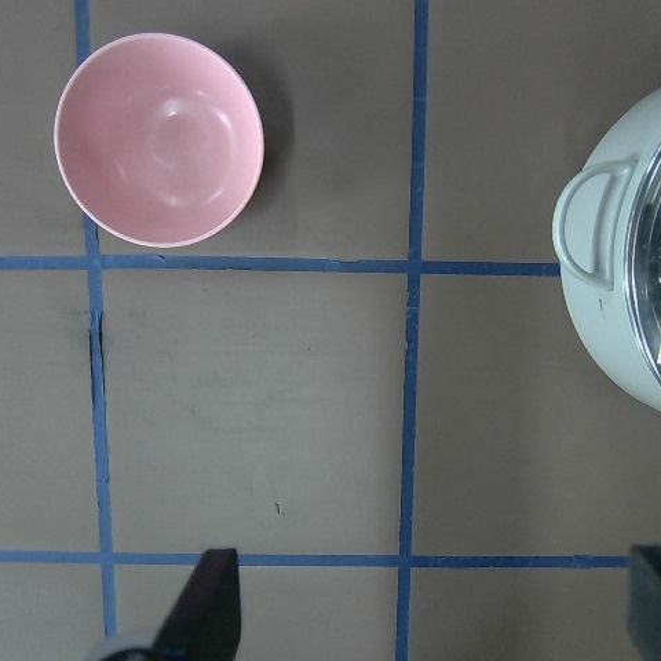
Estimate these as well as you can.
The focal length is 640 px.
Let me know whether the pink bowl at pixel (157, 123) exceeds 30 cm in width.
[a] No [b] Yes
[a] No
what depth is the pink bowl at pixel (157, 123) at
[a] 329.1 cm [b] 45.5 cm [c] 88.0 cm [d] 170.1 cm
[b] 45.5 cm
